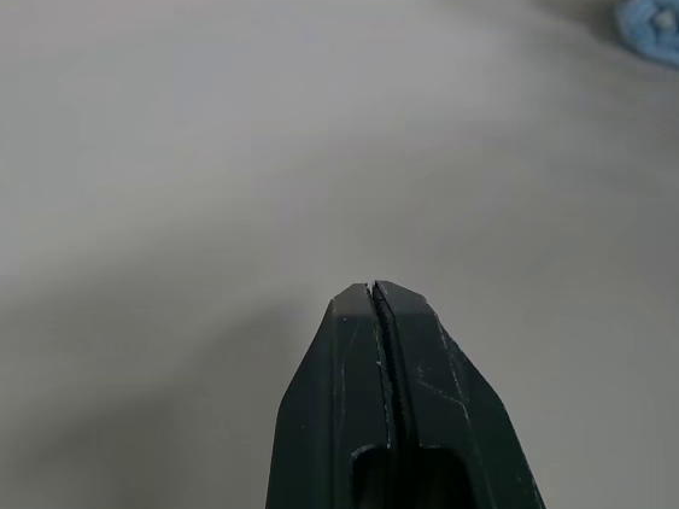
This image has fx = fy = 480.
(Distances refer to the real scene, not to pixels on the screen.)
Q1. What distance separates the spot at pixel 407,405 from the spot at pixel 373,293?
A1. about 1.2 in

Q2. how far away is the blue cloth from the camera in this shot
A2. about 11.9 in

